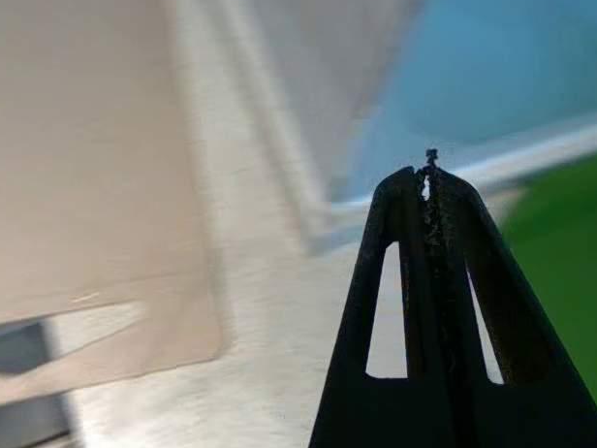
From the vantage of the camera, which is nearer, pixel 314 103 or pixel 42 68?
pixel 314 103

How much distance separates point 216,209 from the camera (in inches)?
17.93

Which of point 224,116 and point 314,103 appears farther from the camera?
point 224,116

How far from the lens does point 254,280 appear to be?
43.9cm

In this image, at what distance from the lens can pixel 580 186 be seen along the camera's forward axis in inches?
18.31

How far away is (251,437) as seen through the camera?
0.402 m

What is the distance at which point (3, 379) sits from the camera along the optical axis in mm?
399

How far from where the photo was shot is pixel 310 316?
1.421 feet

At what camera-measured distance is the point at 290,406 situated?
41.0 centimetres

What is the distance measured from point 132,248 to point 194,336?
0.075m

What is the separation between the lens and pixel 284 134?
43.5cm

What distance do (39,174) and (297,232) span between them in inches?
7.14

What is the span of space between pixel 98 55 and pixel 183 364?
9.53 inches

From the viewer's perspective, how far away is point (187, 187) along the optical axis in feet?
1.502

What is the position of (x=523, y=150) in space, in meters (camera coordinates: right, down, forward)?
(0.168, -0.055, 0.450)

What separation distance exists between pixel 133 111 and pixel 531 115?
0.288m

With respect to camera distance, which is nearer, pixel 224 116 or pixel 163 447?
pixel 163 447

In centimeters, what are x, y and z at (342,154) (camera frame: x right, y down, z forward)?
(2.6, -4.1, 37.0)

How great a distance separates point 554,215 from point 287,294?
21.6 centimetres

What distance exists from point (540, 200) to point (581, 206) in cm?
4.0

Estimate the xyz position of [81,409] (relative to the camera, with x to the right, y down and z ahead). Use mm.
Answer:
(-131, 113, 399)
